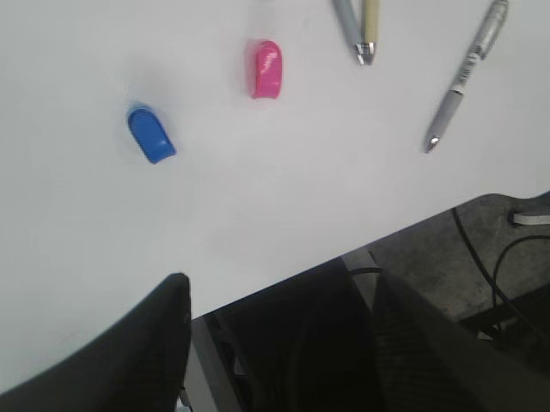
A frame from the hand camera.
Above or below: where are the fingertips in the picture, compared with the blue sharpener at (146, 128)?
below

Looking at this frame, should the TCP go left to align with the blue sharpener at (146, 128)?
yes

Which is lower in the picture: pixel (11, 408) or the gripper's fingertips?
pixel (11, 408)

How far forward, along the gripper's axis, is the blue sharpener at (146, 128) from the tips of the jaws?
about 160 mm

